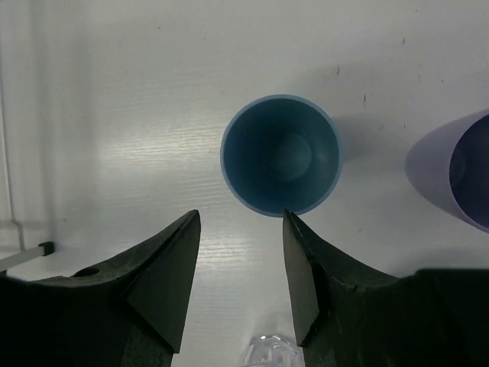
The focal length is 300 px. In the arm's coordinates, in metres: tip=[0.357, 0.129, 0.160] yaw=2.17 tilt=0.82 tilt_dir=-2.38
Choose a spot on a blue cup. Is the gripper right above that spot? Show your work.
Blue cup: pixel (283, 153)
Spot straight below the gripper: (256, 204)
Offset right in the picture ≈ 0.011 m
Offset up in the picture ≈ 0.035 m
Picture right, in the arm's axes = (cos(yaw), sin(yaw)) = (cos(2.17), sin(2.17)) = (-0.564, 0.826)
Picture up, in the arm's axes = (-sin(yaw), cos(yaw)) = (-0.826, -0.564)
Move = offset right · picture right + offset up · picture up = 0.011 · (-0.564, 0.826) + 0.035 · (-0.826, -0.564) = (-0.035, -0.011) m
Target = tip + move = (0.357, 0.129) + (-0.035, -0.011) = (0.322, 0.118) m
Distance to move = √((-0.035)² + (-0.011)²) = 0.037 m
Lined up (within 0.02 m)? 0.037 ≥ 0.02, so no
